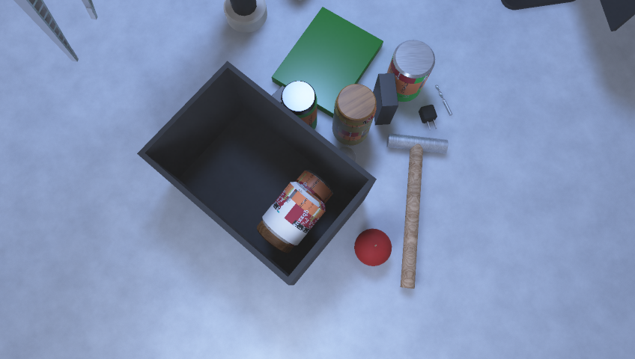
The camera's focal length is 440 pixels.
Operator: Work out how far the spot at pixel (495, 160) is from the hammer seen at (413, 196). A rough figure will do.
Robot: Approximately 18 cm
Operator: Work out how far the jar seen at (290, 217) is from the box seen at (385, 99). A rough figure will do.
Robot: Approximately 27 cm
Operator: Work out how far the spot at pixel (502, 1) is from the spot at pixel (499, 51). A rough figure will do.
Robot: Approximately 11 cm
